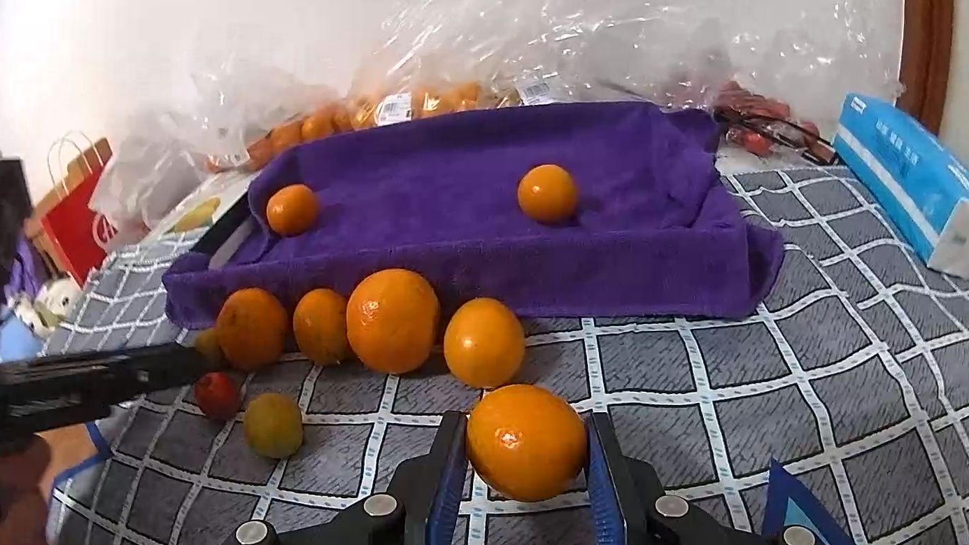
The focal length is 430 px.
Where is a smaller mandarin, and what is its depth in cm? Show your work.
Location: (546, 190)
Edges: (518, 194), (578, 194)
Apparent span = 578 - 518 = 60 px
Actual span ~ 3.4 cm
Depth = focal length * actual span / apparent span = 430 * 3.4 / 60 = 24.4 cm
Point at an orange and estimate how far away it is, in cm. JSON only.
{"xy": [527, 443], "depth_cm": 10.1}
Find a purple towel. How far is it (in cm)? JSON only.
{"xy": [422, 196], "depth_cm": 29.1}
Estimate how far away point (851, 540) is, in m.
0.097
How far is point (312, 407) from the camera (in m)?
0.169
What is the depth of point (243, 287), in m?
0.194
